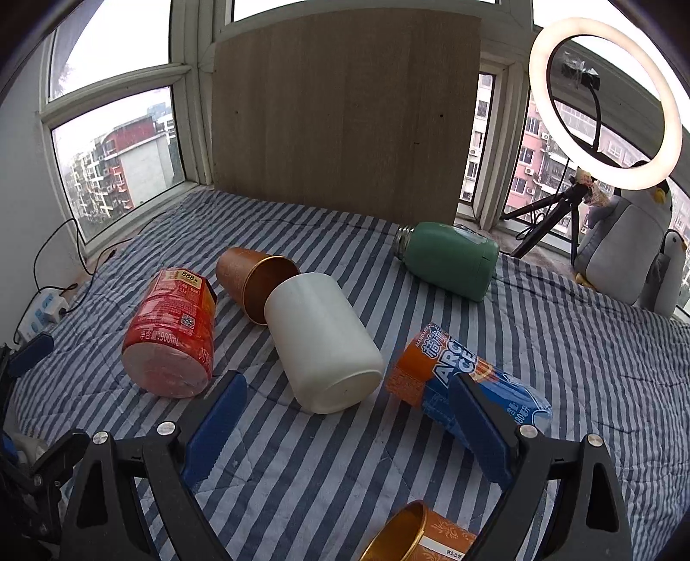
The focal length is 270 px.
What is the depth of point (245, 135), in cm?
45.8
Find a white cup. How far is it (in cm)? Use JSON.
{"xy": [321, 341], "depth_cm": 17.6}
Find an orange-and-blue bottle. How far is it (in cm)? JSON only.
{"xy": [496, 389], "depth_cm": 15.1}
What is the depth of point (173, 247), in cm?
37.8
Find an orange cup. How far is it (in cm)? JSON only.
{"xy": [255, 283], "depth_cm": 24.8}
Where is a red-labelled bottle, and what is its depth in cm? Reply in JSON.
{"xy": [173, 335], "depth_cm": 16.5}
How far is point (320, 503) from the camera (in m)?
0.148
